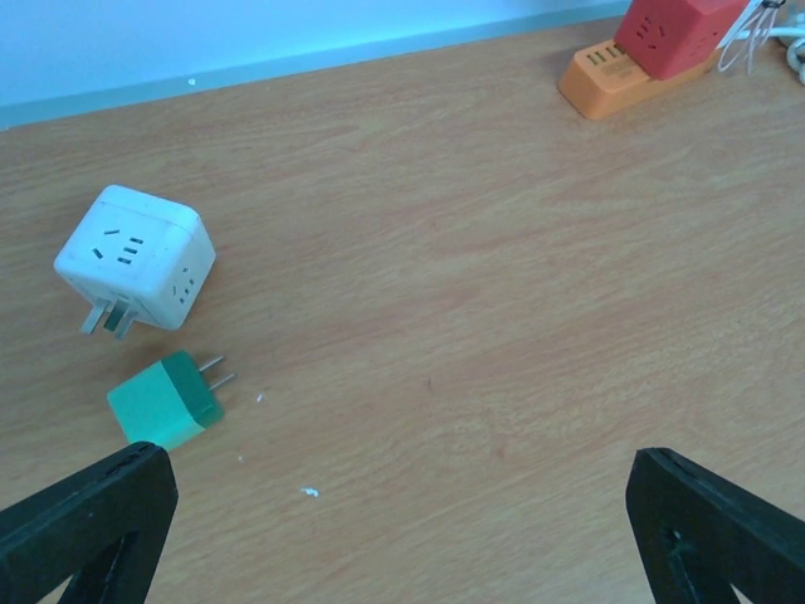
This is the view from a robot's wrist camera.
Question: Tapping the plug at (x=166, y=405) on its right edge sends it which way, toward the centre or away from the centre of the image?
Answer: Away from the centre.

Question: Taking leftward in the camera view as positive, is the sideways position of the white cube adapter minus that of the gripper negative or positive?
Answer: Positive.

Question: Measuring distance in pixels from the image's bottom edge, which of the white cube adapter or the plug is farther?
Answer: The white cube adapter.

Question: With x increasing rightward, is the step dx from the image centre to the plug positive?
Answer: No.

